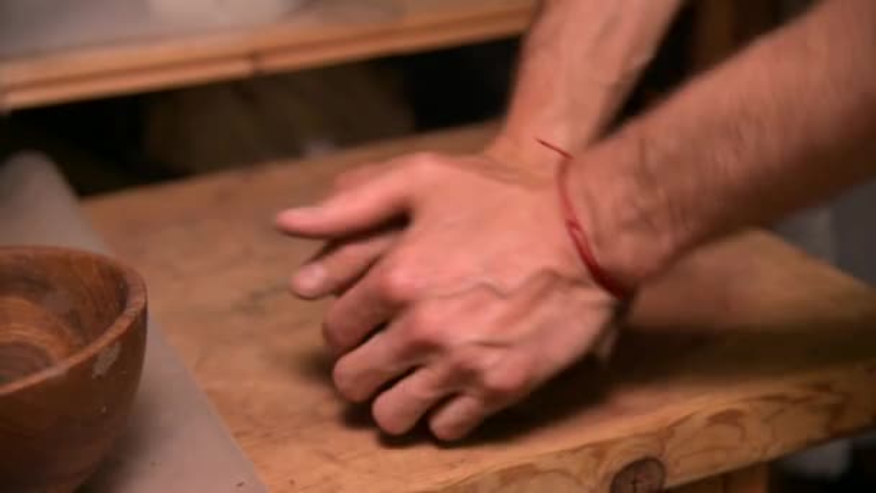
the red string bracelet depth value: 67.8 centimetres
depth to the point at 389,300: 67.1 centimetres
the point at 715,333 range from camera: 76.3 centimetres
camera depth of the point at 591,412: 70.1 centimetres
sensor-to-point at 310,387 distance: 73.2 centimetres
